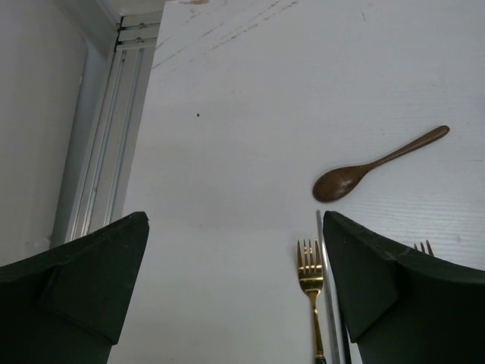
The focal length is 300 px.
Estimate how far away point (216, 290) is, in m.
0.314
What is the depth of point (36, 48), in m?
0.411
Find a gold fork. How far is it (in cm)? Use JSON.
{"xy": [311, 272], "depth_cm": 29.9}
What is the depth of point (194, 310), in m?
0.311
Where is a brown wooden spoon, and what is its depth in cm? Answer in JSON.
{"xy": [337, 182], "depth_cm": 31.6}
